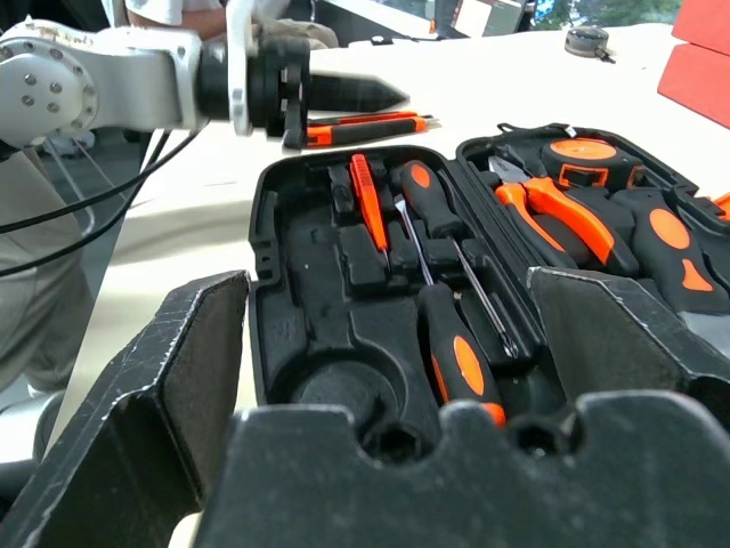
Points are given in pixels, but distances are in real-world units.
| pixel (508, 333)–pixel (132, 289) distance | 22.0 centimetres |
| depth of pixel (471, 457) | 4.7 centimetres |
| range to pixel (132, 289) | 27.3 centimetres |
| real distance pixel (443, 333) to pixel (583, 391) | 13.1 centimetres |
